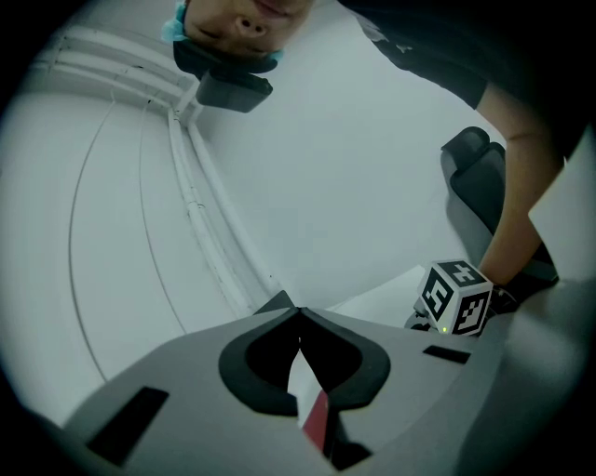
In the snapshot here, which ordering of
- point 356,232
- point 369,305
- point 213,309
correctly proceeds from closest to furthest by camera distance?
point 213,309 → point 369,305 → point 356,232

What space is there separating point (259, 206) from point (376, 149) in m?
0.764

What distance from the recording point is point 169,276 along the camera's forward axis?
1.255 feet

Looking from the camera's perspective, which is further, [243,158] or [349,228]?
[243,158]

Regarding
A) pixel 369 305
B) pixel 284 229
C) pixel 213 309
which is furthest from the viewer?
pixel 284 229

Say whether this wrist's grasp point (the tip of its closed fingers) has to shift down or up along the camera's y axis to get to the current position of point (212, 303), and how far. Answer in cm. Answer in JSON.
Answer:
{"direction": "down", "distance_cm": 19.6}

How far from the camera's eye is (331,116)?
0.674 metres

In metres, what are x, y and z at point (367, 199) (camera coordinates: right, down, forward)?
(0.344, -0.195, 0.651)

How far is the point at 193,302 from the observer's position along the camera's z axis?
405mm

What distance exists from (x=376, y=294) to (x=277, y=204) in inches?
28.45

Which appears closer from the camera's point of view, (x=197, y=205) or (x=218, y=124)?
(x=197, y=205)

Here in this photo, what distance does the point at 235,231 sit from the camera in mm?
718

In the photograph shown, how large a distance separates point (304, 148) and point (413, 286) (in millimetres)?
889

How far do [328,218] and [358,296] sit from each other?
437 mm

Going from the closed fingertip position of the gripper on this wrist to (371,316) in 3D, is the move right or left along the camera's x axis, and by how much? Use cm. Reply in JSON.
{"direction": "right", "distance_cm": 27.5}

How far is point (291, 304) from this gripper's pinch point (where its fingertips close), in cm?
54.4

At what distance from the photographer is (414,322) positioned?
176mm

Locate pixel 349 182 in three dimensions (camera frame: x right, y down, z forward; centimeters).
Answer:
(26.4, -28.9, 67.7)

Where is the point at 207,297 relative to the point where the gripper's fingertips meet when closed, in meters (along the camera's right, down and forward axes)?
(-0.355, 0.171, 0.349)

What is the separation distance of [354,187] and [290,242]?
46.4cm

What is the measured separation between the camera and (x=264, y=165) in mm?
852

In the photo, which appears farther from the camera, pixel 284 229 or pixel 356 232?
pixel 284 229

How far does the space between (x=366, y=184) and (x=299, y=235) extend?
45.0 cm

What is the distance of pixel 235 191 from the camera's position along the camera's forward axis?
3.152 ft

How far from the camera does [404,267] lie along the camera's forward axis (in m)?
0.604

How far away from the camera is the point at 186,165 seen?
2.021 ft

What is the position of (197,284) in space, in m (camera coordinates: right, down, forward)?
(-0.384, 0.175, 0.459)
